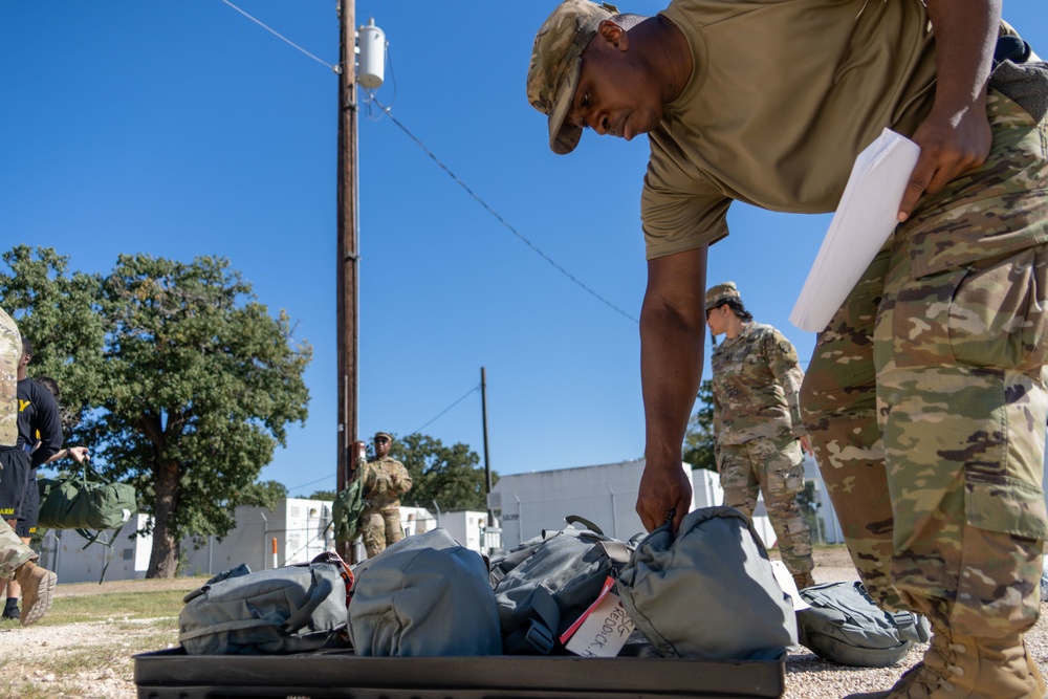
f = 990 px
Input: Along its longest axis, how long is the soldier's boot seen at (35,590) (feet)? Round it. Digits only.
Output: 1
